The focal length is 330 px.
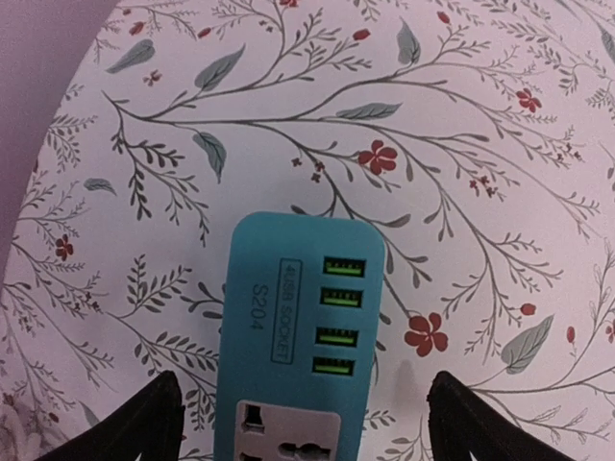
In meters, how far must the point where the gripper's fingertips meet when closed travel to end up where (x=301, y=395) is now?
0.001

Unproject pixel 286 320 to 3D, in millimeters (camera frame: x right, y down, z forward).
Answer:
(-5, 29, 97)

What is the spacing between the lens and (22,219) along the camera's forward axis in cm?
14.9

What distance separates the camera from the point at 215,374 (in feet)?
0.41

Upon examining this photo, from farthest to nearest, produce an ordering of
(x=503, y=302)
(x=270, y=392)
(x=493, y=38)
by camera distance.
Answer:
(x=493, y=38) → (x=503, y=302) → (x=270, y=392)

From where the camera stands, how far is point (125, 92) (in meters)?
0.15

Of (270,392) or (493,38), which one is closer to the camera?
(270,392)

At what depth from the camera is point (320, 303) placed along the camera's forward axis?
97mm

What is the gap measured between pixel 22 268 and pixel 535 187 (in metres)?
0.28

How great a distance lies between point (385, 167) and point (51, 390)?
0.21 m

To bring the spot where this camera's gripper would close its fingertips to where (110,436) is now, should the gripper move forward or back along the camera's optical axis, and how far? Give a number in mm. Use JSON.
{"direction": "back", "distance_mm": 37}

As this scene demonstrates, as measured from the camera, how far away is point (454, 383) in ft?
0.27

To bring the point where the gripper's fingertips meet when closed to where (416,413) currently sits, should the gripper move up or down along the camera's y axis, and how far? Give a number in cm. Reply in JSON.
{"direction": "down", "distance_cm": 2.6}

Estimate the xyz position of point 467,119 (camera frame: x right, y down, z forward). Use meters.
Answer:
(0.076, -0.049, 0.134)

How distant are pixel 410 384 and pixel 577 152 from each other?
0.14 m

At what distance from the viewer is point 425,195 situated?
130mm

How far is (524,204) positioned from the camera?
0.412ft

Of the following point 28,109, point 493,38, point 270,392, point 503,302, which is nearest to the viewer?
point 270,392

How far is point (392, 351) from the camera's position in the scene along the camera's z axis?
0.12 m

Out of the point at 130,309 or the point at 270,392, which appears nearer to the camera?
the point at 270,392

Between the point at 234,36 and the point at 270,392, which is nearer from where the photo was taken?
the point at 270,392

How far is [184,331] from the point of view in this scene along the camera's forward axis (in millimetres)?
130

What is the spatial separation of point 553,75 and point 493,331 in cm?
14.3

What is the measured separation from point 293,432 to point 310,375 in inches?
0.84

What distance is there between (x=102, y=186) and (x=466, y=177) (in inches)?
6.86

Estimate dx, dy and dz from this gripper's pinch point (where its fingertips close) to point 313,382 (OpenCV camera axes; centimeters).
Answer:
(0.3, -0.4, 0.1)

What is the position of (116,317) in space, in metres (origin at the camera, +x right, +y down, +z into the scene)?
(-0.088, 0.043, 0.133)
